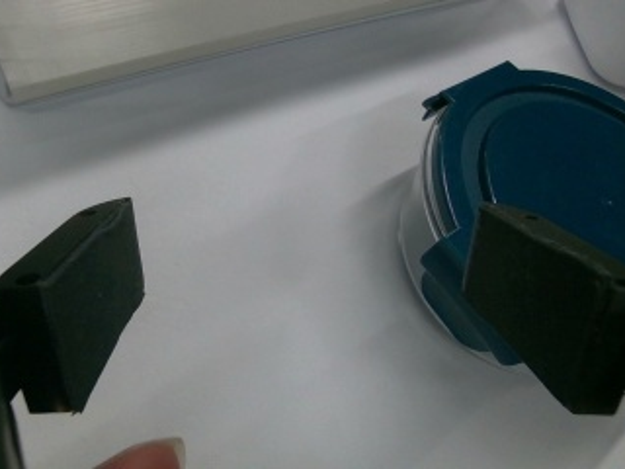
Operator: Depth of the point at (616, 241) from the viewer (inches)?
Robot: ~6.9 inches
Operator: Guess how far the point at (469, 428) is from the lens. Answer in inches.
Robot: ~7.8 inches
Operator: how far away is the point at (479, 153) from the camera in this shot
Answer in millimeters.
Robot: ~178 millimeters
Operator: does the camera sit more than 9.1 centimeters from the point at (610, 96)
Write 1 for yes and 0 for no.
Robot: 1
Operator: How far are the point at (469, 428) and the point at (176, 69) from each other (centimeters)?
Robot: ~24.3 centimeters
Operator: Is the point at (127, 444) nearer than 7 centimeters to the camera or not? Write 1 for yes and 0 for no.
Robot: 0
